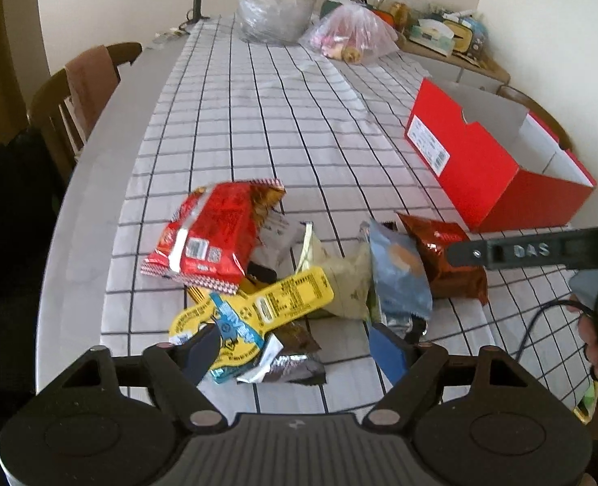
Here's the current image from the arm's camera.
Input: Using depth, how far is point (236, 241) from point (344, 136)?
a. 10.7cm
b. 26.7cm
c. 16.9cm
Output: b
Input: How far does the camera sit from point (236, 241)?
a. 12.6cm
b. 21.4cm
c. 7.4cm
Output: b
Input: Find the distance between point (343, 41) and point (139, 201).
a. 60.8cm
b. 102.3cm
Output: a
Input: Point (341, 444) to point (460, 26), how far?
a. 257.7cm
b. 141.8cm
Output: b
